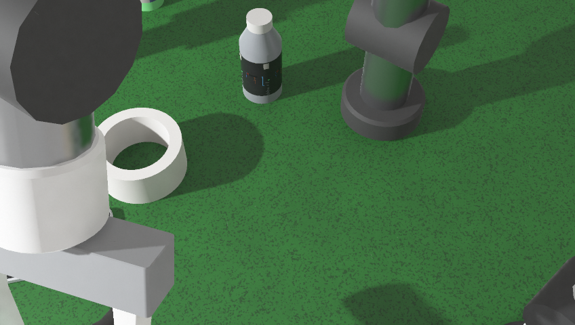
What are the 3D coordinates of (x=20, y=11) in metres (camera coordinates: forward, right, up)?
(0.255, -0.109, 0.062)

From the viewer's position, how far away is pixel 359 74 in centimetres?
78.9

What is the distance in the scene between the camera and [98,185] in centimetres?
34.5

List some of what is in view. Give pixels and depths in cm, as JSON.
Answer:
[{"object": "bottle", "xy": [261, 57], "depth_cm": 74.0}]

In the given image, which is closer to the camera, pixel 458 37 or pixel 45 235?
pixel 45 235

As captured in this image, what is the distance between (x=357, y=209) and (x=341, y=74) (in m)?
0.212

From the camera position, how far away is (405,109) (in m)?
0.756

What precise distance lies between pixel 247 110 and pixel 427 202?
0.253 meters

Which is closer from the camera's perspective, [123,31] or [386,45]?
[123,31]

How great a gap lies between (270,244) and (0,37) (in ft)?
1.520

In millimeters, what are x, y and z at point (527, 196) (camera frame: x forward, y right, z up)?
(726, 278, -39)

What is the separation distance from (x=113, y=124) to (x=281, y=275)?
0.261m

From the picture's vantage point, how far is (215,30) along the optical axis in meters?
0.887

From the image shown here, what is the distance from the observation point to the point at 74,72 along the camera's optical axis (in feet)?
0.960

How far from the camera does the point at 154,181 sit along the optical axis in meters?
0.692

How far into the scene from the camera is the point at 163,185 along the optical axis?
70.6 centimetres

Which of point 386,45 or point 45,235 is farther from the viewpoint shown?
point 386,45

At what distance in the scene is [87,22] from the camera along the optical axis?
28.4 cm
